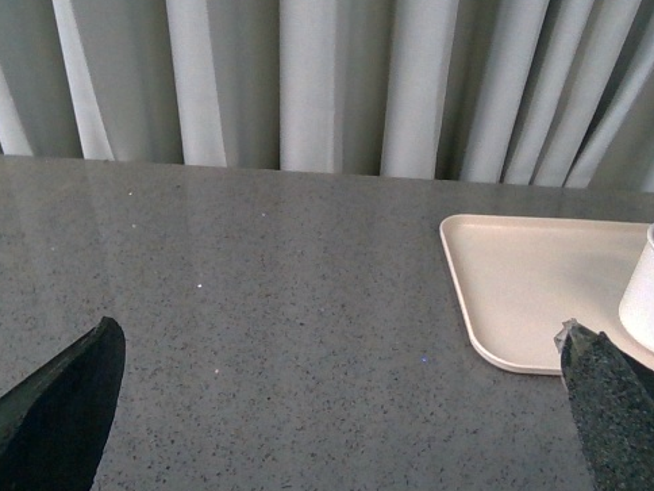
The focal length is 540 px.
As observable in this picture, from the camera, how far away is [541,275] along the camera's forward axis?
1.746 ft

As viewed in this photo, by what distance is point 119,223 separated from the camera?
22.56 inches

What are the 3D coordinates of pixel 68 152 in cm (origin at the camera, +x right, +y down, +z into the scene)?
(-35.9, -12.9, 71.9)

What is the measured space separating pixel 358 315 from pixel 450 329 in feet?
0.250

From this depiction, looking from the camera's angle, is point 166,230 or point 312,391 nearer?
point 312,391

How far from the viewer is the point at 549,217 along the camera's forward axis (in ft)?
2.055

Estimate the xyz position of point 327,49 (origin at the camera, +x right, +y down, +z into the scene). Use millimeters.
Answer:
(0, -217, 590)

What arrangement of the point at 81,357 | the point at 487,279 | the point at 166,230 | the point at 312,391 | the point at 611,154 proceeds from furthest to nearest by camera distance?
the point at 611,154 > the point at 166,230 > the point at 487,279 > the point at 312,391 > the point at 81,357

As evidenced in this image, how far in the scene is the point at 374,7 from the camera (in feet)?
1.955

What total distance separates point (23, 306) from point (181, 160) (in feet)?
1.090

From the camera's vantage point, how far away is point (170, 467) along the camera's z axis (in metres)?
0.334

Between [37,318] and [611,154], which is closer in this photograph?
[37,318]

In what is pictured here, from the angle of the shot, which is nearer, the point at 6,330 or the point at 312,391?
the point at 312,391

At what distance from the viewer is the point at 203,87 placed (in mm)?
622

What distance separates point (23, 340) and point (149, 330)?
10.0cm

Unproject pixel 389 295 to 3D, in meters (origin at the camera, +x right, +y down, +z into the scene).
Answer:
(0.056, 0.044, 0.492)

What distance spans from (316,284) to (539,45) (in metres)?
0.369

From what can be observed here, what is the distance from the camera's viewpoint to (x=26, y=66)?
2.095ft

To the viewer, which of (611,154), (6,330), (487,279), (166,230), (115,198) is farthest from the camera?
(611,154)

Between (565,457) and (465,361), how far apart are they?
0.307ft

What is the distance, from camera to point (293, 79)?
0.620 m

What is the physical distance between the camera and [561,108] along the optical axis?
2.092ft

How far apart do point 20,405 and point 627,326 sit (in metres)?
0.478
